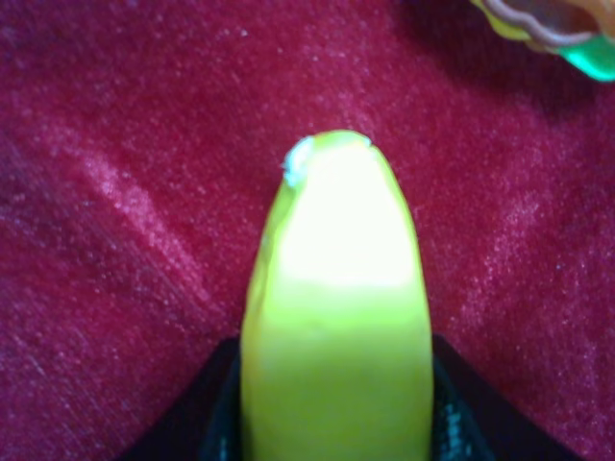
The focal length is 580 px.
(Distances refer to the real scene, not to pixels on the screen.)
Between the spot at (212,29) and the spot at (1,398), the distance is 8 cm.
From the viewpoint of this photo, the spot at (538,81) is 12 cm away.
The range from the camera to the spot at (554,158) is 13 cm.
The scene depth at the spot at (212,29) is 11 cm.
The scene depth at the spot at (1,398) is 11 cm.
